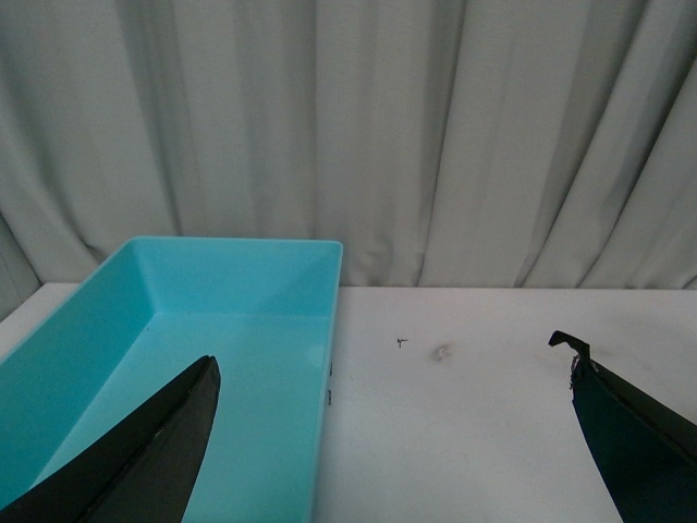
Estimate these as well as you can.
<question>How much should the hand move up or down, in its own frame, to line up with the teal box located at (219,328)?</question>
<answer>24.7 centimeters down.</answer>
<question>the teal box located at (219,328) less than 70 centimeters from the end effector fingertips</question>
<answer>Yes.</answer>
